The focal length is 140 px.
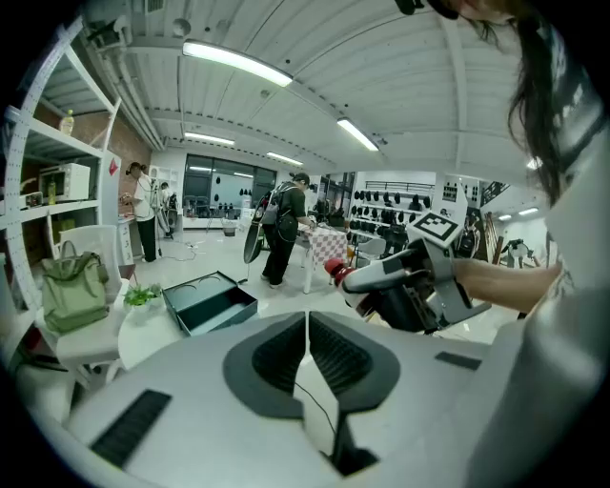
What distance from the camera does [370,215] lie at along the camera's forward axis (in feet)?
11.400

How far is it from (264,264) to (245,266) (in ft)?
1.066

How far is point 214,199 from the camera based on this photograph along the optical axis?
4.190 meters

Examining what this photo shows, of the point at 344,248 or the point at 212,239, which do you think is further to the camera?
the point at 212,239

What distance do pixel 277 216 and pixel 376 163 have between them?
3858 mm

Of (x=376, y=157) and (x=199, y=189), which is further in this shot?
(x=199, y=189)

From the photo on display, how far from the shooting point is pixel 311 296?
170.2cm

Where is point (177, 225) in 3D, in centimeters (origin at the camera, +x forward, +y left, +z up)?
(306.5, 341.3, 44.7)

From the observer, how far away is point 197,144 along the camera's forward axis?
324.1 centimetres

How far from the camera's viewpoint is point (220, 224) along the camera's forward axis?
13.911ft

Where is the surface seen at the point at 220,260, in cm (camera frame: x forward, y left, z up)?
(225.1, 146.8, -31.9)

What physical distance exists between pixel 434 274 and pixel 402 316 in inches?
2.99

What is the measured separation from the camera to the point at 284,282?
6.349 feet

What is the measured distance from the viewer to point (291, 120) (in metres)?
2.382

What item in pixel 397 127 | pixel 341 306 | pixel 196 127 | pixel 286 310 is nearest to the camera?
pixel 286 310

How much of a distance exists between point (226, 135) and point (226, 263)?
3.253 meters

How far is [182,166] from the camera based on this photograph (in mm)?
3142

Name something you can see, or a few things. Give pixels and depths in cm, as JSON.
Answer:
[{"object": "green box", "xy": [208, 302], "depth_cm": 39.3}]
